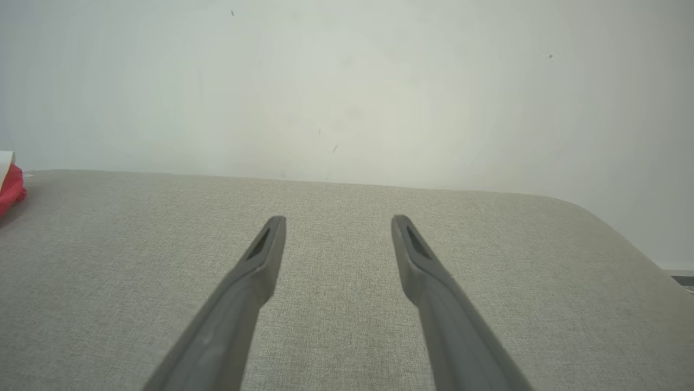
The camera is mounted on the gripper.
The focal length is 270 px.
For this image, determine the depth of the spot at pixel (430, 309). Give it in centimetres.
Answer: 7cm
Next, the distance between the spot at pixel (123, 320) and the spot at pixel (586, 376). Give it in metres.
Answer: 0.35m
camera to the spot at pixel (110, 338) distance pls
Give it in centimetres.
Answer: 19cm
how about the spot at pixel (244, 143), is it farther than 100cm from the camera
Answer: no
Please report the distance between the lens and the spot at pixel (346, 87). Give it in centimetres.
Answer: 50cm
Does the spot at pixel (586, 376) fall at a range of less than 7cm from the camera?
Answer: no
